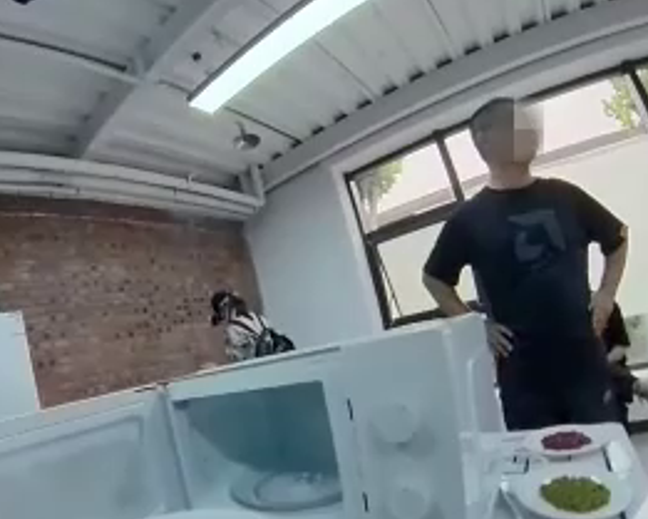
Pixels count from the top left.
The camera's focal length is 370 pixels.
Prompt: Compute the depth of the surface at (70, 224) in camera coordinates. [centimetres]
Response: 221 centimetres

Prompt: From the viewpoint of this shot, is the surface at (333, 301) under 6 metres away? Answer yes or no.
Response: Yes

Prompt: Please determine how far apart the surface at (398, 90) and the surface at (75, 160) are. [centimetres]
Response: 231 centimetres

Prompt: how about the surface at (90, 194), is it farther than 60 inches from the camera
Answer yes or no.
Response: Yes

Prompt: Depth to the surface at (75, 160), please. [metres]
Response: 2.04 metres

